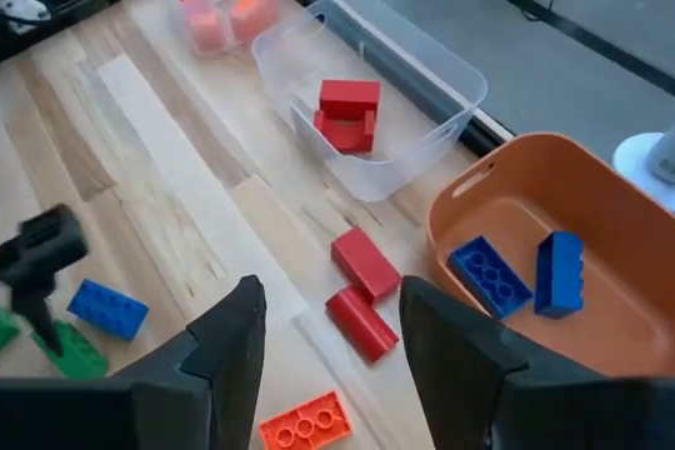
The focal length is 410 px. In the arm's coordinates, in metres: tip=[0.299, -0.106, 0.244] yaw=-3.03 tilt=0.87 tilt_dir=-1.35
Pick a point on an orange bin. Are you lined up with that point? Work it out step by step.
Orange bin: pixel (540, 188)
Where the gripper would land, going straight down: (340, 398)
Gap right in the picture ≈ 0.185 m
Gap up in the picture ≈ 0.168 m
Picture right, in the arm's axes = (cos(yaw), sin(yaw)) = (cos(-3.03), sin(-3.03)) = (-0.994, -0.111)
Picture up, in the arm's axes = (-sin(yaw), cos(yaw)) = (0.111, -0.994)
Move = gap right × picture right + gap up × picture up = 0.185 × (-0.994, -0.111) + 0.168 × (0.111, -0.994) = (-0.165, -0.188) m
Goal = tip + move = (0.299, -0.106) + (-0.165, -0.188) = (0.134, -0.294) m
Length of the move = √((-0.165)² + (-0.188)²) = 0.250 m
Lined up (within 0.02 m)? 0.250 ≥ 0.02, so no
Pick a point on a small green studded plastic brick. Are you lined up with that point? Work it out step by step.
Small green studded plastic brick: pixel (81, 363)
Where the gripper would land, going straight down: (340, 398)
Gap right in the picture ≈ -0.209 m
Gap up in the picture ≈ 0.026 m
Picture right, in the arm's axes = (cos(yaw), sin(yaw)) = (cos(-3.03), sin(-3.03)) = (-0.994, -0.111)
Picture up, in the arm's axes = (-sin(yaw), cos(yaw)) = (0.111, -0.994)
Move = gap right × picture right + gap up × picture up = -0.209 × (-0.994, -0.111) + 0.026 × (0.111, -0.994) = (0.211, -0.003) m
Goal = tip + move = (0.299, -0.106) + (0.211, -0.003) = (0.510, -0.109) m
Length of the move = √(0.211² + (-0.003)²) = 0.211 m
Lined up (within 0.02 m)? 0.211 ≥ 0.02, so no
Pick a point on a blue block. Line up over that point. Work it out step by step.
Blue block: pixel (488, 276)
Where the gripper would land, going straight down: (340, 398)
Gap right in the picture ≈ 0.123 m
Gap up in the picture ≈ 0.089 m
Picture right, in the arm's axes = (cos(yaw), sin(yaw)) = (cos(-3.03), sin(-3.03)) = (-0.994, -0.111)
Picture up, in the arm's axes = (-sin(yaw), cos(yaw)) = (0.111, -0.994)
Move = gap right × picture right + gap up × picture up = 0.123 × (-0.994, -0.111) + 0.089 × (0.111, -0.994) = (-0.112, -0.102) m
Goal = tip + move = (0.299, -0.106) + (-0.112, -0.102) = (0.187, -0.208) m
Length of the move = √((-0.112)² + (-0.102)²) = 0.151 m
Lined up before the move (within 0.02 m)? 0.151 ≥ 0.02, so no
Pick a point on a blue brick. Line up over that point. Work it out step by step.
Blue brick: pixel (560, 264)
Where the gripper would land, going straight down: (340, 398)
Gap right in the picture ≈ 0.179 m
Gap up in the picture ≈ 0.095 m
Picture right, in the arm's axes = (cos(yaw), sin(yaw)) = (cos(-3.03), sin(-3.03)) = (-0.994, -0.111)
Picture up, in the arm's axes = (-sin(yaw), cos(yaw)) = (0.111, -0.994)
Move = gap right × picture right + gap up × picture up = 0.179 × (-0.994, -0.111) + 0.095 × (0.111, -0.994) = (-0.167, -0.114) m
Goal = tip + move = (0.299, -0.106) + (-0.167, -0.114) = (0.132, -0.220) m
Length of the move = √((-0.167)² + (-0.114)²) = 0.202 m
Lined up before the move (within 0.02 m)? 0.202 ≥ 0.02, so no
